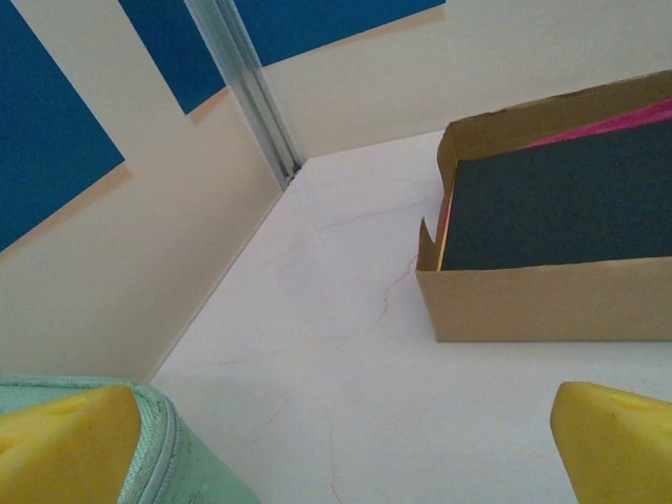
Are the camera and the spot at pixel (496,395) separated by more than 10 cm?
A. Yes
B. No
A. Yes
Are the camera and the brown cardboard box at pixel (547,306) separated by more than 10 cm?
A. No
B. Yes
B. Yes
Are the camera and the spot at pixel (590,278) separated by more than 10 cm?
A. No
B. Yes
B. Yes
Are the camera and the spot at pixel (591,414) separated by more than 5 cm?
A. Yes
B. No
A. Yes
